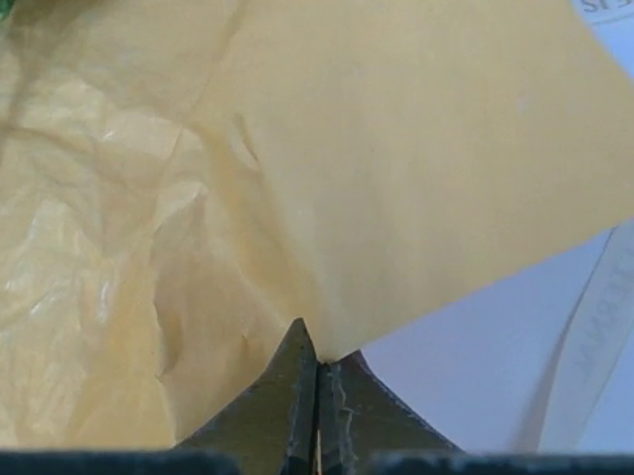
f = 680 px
does point x=574, y=276 exceed 40 cm in distance from the camera
A) No
B) Yes
A
Compute the depth of point x=161, y=189 in camera coordinates.
A) 47.6 cm
B) 26.2 cm
B
In three-dimensional space, how far apart are point x=421, y=408 and point x=10, y=151?
A) 19.8 cm
B) 10.1 cm
C) 5.2 cm
A
Need the camera-distance difference: point x=109, y=47 minus point x=421, y=408.
A) 4.1 cm
B) 1.9 cm
A
